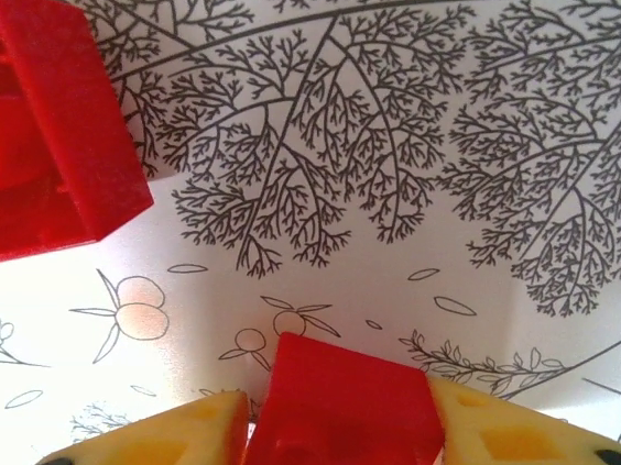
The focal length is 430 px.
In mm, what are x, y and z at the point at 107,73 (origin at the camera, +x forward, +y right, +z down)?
(72, -33, -26)

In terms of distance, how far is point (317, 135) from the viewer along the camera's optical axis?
2.94 inches

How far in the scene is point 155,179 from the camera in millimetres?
79

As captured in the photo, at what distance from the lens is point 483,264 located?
8.1 cm

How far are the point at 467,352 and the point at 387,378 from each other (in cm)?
1.8

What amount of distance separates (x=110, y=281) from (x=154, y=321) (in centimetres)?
1.2

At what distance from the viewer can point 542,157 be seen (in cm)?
7.3

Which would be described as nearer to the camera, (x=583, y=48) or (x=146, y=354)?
(x=583, y=48)

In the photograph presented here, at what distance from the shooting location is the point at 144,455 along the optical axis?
71 millimetres

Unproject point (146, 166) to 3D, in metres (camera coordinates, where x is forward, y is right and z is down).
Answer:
(0.078, -0.029, -0.012)

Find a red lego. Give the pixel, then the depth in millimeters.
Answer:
(344,413), 74 millimeters

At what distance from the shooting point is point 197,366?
0.09 m

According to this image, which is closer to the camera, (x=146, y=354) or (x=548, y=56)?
(x=548, y=56)

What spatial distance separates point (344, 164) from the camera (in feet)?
0.25

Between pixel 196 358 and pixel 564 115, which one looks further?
pixel 196 358

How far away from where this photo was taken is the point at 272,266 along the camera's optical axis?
0.273 ft

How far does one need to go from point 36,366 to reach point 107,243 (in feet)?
0.12

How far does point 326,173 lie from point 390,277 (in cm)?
2.4
